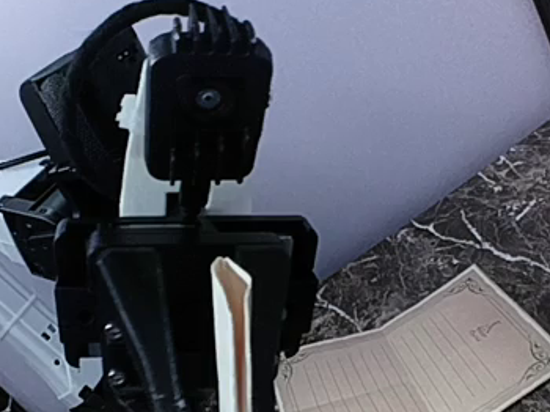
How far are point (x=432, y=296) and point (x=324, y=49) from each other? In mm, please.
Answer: Approximately 328 mm.
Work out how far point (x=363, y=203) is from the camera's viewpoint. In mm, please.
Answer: 735 mm from the camera.
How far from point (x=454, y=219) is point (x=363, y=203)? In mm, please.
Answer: It's about 132 mm.
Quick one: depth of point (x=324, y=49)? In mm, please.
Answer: Around 663 mm.
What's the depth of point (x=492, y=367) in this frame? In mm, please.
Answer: Roughly 441 mm.
